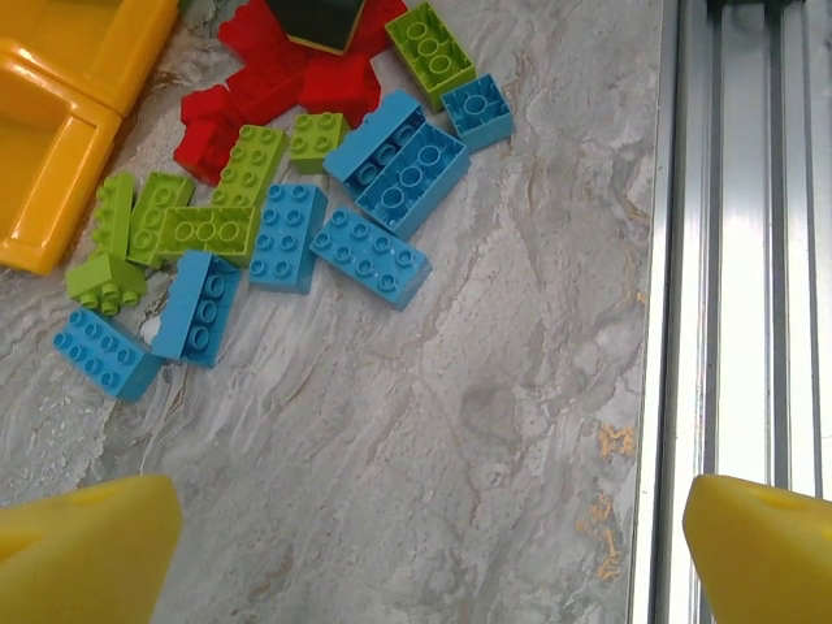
<question>If a line-scan sensor read this frame column by column starting from the left edge, which would it capture first, the lime green brick near (425,44) or the light blue brick near (281,267)?</question>
<answer>the light blue brick</answer>
<question>Sweeping the lime green brick near (425,44) away from the light blue brick near (281,267) means moving it which way in the image, right or left?</question>
<answer>right</answer>
